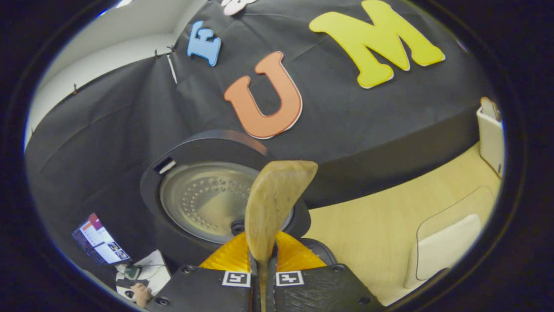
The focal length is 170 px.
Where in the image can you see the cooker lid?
[212,198]

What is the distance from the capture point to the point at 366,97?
15.66 inches

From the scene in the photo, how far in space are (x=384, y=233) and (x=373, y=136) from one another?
305 mm

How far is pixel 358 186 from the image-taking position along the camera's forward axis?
52.5cm

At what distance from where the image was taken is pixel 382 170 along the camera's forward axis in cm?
45.9

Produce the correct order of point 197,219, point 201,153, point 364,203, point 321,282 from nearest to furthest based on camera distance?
point 321,282
point 201,153
point 197,219
point 364,203

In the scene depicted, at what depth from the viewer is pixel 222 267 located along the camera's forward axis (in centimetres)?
7.2

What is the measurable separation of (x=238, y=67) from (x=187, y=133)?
0.455 meters

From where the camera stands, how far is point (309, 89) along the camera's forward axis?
47.9 centimetres

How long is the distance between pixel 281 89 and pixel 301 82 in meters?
0.076

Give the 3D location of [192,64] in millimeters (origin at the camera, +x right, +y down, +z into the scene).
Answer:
(-436, -583, 683)

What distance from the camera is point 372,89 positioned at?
377 millimetres

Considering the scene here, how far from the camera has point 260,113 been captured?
59.7 centimetres

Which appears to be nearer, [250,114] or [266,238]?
[266,238]

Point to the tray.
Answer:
[447, 246]

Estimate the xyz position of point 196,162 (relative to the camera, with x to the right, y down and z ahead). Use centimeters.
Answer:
(-7.4, 0.6, 14.0)

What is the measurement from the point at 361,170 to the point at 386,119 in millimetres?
205

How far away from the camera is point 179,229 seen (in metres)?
0.179

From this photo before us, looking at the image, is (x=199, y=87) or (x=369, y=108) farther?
(x=199, y=87)

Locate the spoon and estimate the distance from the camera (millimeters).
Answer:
(273, 203), 88 millimeters

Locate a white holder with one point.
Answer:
[490, 133]
